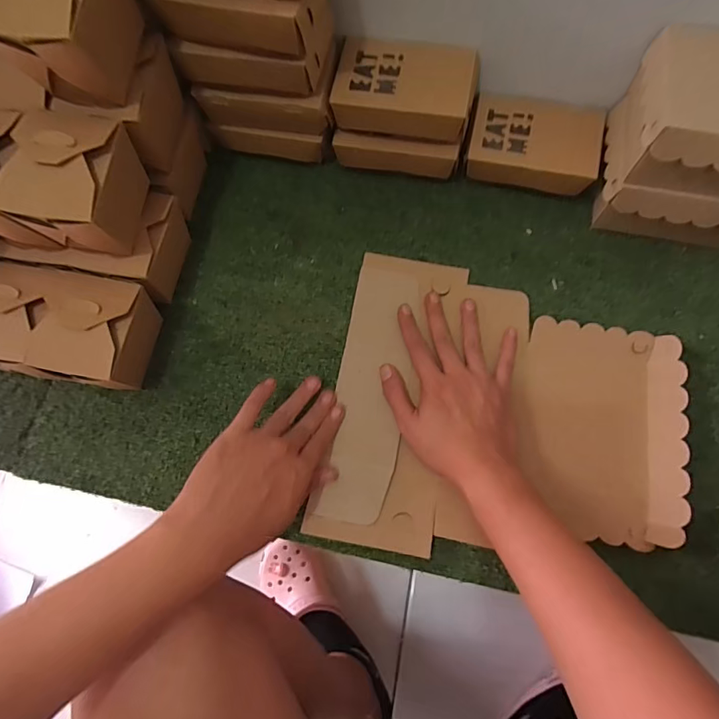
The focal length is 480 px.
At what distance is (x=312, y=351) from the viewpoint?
20.59 inches

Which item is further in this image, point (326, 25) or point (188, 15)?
point (326, 25)

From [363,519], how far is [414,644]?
483mm

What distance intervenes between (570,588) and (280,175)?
53.2cm

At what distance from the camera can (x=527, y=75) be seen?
1.814 feet

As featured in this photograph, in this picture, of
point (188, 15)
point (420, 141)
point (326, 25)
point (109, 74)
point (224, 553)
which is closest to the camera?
point (224, 553)

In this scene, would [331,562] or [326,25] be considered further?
[331,562]

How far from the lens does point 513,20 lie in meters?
0.568

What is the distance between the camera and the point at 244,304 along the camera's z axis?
54.6cm

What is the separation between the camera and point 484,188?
1.907 ft

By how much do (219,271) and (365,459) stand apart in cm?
27.7

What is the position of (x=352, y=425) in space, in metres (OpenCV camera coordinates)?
(-0.007, 0.068, 0.492)

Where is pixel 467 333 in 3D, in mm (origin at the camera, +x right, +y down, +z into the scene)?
(116, -27, 514)

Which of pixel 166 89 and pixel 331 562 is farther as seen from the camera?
pixel 331 562

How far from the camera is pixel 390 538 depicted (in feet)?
1.440

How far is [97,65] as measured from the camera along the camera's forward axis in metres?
0.372

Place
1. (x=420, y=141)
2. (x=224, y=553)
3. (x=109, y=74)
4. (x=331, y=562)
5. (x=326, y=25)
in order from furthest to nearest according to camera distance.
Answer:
(x=331, y=562)
(x=420, y=141)
(x=326, y=25)
(x=109, y=74)
(x=224, y=553)

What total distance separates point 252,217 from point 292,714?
51.3cm

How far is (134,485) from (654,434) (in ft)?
1.699

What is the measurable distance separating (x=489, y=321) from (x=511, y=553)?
246 millimetres

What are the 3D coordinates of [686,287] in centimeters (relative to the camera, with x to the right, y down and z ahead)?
(36.4, -8.0, 53.2)

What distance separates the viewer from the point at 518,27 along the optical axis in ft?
1.854

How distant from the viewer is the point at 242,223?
22.76 inches
